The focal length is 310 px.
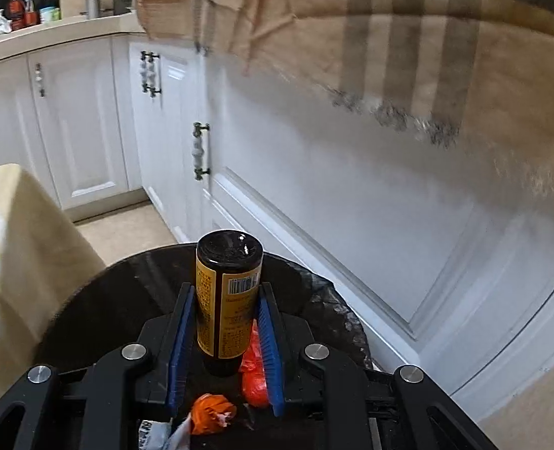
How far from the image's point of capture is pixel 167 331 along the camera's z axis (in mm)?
87

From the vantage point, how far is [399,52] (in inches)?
7.03

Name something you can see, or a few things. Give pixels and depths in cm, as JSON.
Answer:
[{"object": "black bin", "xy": [105, 294], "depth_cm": 26.4}, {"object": "yellow bottle", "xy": [227, 289], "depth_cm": 10.4}]

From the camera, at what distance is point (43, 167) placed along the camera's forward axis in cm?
87.3

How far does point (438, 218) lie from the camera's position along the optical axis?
9.84 inches

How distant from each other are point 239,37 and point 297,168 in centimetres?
17.5

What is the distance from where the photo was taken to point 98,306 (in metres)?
0.26

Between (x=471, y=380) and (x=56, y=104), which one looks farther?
(x=56, y=104)

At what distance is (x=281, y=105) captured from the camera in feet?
1.21

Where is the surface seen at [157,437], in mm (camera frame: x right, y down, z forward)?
(-104, 205, 231)

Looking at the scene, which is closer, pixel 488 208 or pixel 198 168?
pixel 488 208

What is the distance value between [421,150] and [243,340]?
215 mm

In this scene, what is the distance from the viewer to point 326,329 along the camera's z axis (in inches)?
10.90

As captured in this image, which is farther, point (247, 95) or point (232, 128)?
point (232, 128)

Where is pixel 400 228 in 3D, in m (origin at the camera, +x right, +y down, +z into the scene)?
(0.121, 0.004, 0.288)

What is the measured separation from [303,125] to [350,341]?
0.785 ft

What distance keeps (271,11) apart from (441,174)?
20.7 centimetres

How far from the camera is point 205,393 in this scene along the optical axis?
0.28 metres
